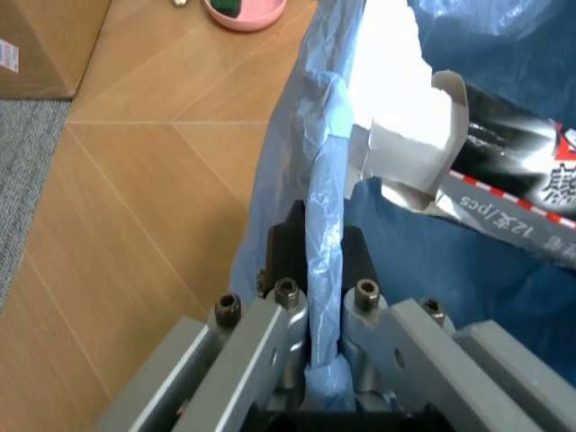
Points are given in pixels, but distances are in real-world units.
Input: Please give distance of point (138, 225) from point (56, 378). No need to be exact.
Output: 192 millimetres
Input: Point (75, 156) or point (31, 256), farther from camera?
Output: Point (75, 156)
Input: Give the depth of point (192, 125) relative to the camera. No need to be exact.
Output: 571 millimetres
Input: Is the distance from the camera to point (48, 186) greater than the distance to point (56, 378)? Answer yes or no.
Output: Yes
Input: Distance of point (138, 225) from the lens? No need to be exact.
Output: 483 millimetres
